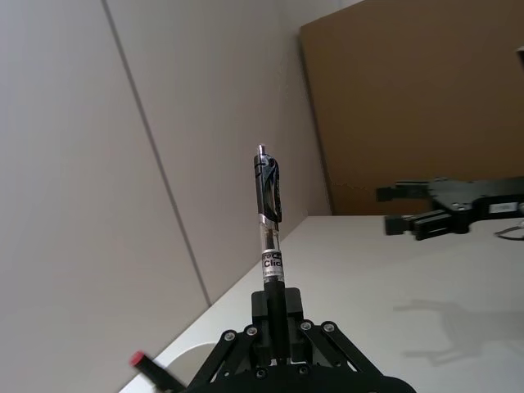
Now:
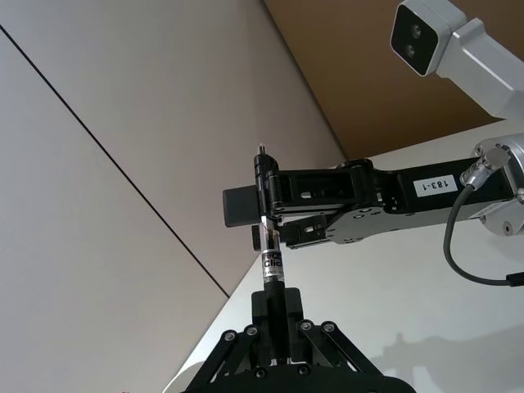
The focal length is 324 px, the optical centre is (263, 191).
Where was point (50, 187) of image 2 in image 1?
[97, 149]
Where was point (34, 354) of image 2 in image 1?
[33, 300]
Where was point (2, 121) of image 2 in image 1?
[80, 78]
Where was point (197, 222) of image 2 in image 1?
[204, 226]
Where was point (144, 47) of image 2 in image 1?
[207, 60]
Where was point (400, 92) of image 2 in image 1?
[398, 170]
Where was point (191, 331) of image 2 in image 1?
[170, 327]
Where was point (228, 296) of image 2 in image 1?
[209, 305]
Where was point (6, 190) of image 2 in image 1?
[62, 138]
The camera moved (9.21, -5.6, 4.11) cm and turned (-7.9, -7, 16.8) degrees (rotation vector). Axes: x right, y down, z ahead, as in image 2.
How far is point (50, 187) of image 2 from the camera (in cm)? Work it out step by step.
Match in image 1: (97, 149)
Lens distortion: small
Corrected for the turn = (97, 149) rotated by (7.9, 7, -16.8) degrees = (130, 150)
Parallax in x = 130 - 50 = 80 px
Pixels from centre = 130 - 263 = -133 px
Depth = (focal length · move right - pixels from centre · move ahead) / parallax = (324 · 9.21 - (-133) · 4.11) / 80 = (2984.04 - (-546.63)) / 80 = 3530.67 / 80 = 44.1 cm
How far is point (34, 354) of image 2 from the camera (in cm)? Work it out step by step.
Match in image 1: (33, 300)
Lens distortion: small
Corrected for the turn = (33, 300) rotated by (7.9, 7, -16.8) degrees = (126, 296)
Parallax in x = 126 - 34 = 92 px
Pixels from centre = 126 - 263 = -137 px
Depth = (focal length · move right - pixels from centre · move ahead) / parallax = (324 · 9.21 - (-137) · 4.11) / 92 = (2984.04 - (-563.07)) / 92 = 3547.11 / 92 = 38.6 cm
